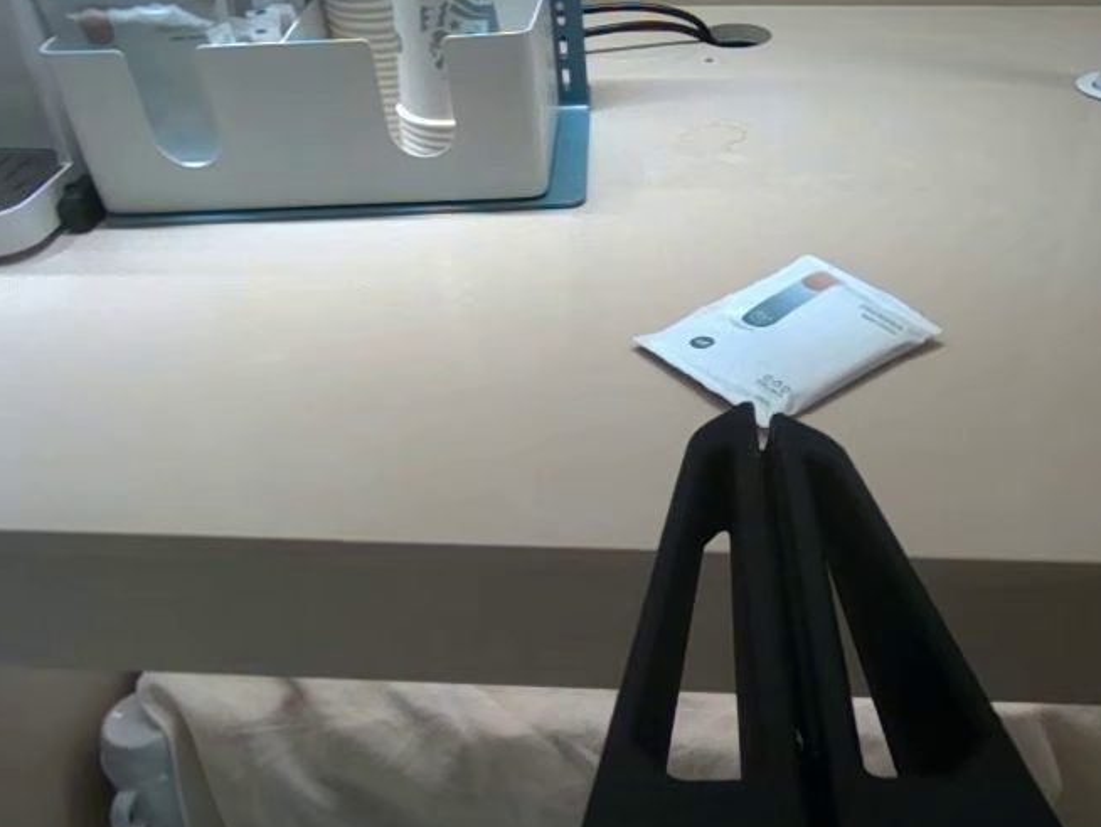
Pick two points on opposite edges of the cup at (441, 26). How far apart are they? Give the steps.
Physical span ≈ 5.6 cm
Opposite edges: (398, 30), (499, 23)
Span in pixels = √((499 − 398)² + (30 − 23)²) = 101 px
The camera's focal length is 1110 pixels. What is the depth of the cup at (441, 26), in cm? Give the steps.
Depth = focal length × physical span / span in pixels = 1110 × 5.6 / 101 = 61.5 cm
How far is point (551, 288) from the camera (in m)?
0.599
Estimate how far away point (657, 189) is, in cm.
68.5
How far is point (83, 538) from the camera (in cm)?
46.8
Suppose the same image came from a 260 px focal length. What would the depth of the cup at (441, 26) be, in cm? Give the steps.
Depth = focal length × physical span / span in pixels = 260 × 5.6 / 101 = 14.4 cm
